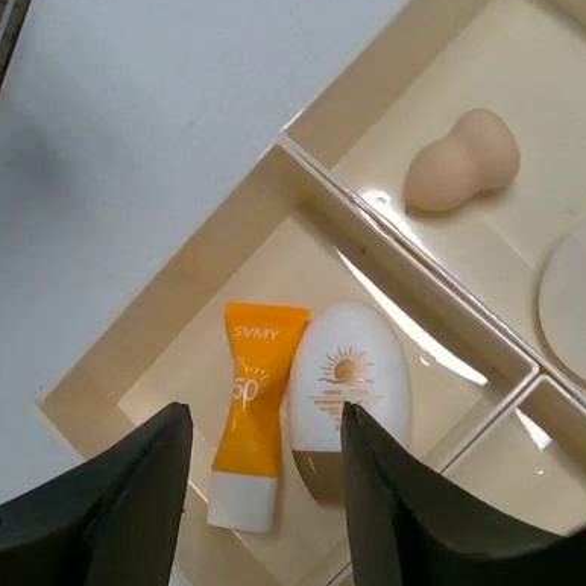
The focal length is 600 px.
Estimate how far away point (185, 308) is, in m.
0.314
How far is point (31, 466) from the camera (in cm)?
34.8
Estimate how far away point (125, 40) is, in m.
0.362
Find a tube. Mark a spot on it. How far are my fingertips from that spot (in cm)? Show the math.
Where the fingertips would meet: at (265, 418), depth ≈ 14.9 cm
Tube: at (255, 427), depth ≈ 29.2 cm
Forward = object depth − fingertip depth = 29.2 − 14.9 = 14.3 cm
Right of the fingertips ≈ -1.1 cm
Down from the fingertips ≈ 2.0 cm
Straight-line distance = √(forward² + right² + down²) = √(14.3² + (-1.1)² + 2.0²) = 14.5 cm
